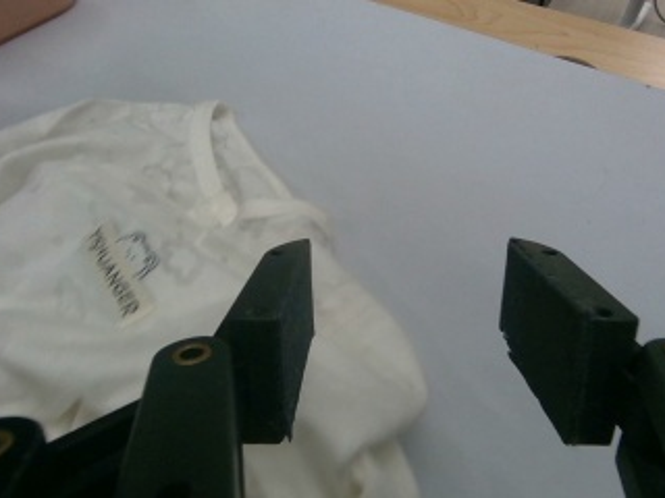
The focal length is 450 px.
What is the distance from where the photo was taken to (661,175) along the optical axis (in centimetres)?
22.3

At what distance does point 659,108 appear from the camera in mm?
252

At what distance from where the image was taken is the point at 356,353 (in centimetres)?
17.8

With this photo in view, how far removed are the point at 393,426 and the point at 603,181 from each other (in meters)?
0.168

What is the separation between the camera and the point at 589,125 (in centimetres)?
24.9

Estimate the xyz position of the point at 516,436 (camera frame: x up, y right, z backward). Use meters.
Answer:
(-0.069, 0.068, -0.161)

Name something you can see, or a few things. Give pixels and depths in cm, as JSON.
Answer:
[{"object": "garment", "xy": [61, 312], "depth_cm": 19.7}, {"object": "printed label", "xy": [123, 272], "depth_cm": 20.3}]

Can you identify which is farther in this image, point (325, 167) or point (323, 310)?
point (325, 167)

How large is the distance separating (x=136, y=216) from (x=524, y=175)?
0.648 ft

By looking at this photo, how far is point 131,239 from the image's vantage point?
0.214m

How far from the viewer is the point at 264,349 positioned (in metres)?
0.073

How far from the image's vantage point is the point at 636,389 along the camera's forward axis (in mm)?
65

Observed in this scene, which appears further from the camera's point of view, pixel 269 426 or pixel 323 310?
pixel 323 310

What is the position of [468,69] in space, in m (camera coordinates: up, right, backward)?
(0.118, 0.090, -0.290)

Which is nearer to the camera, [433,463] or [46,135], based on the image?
[433,463]

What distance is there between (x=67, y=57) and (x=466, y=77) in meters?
0.283

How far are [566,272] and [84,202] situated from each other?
21.9 cm

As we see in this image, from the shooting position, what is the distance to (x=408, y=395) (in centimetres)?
16.8
